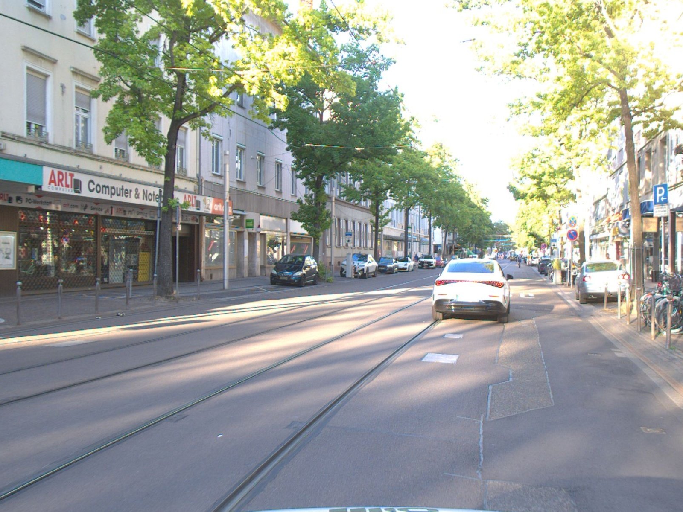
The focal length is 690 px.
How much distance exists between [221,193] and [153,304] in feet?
55.7

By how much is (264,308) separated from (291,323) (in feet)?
15.1

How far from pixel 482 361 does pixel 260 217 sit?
34211 mm

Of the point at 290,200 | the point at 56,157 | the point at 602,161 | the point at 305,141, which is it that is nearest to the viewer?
the point at 56,157

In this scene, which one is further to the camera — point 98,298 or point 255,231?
point 255,231

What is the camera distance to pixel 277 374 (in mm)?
8840

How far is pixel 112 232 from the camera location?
91.1 ft

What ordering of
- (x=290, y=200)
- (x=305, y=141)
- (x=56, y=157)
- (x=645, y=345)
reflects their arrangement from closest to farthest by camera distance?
1. (x=645, y=345)
2. (x=56, y=157)
3. (x=305, y=141)
4. (x=290, y=200)

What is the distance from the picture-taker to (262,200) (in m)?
43.8

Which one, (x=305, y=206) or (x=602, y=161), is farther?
(x=305, y=206)

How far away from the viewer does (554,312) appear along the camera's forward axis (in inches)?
799

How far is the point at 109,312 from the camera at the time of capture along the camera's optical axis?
1882 cm

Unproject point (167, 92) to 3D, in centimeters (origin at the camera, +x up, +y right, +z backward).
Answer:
(512, -572, -2269)

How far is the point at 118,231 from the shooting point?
94.3ft

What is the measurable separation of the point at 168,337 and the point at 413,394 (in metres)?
6.80

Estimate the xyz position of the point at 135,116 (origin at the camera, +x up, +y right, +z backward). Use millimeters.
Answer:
(4385, -6753, -22702)

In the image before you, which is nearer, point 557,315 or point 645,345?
point 645,345

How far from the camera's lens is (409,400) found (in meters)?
7.40

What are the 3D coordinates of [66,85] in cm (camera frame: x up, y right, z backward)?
(587, -992, -2491)

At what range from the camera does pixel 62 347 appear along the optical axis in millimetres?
11593

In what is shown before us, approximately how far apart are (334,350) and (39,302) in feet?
42.9

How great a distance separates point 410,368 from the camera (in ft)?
31.1

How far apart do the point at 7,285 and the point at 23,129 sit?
4.94 meters
